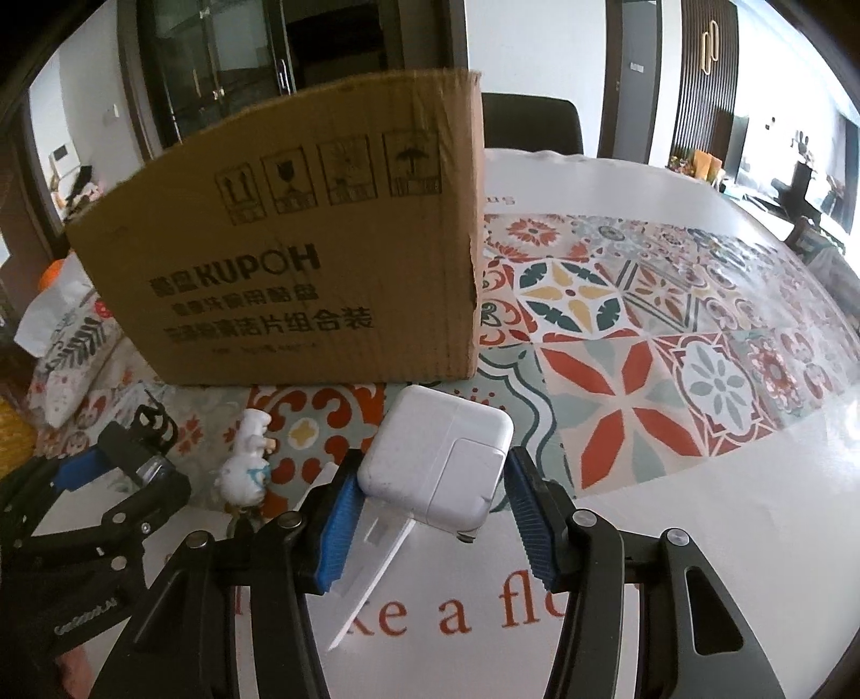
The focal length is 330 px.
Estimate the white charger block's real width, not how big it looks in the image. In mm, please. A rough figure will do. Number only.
41
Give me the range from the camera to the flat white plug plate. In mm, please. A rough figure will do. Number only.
115
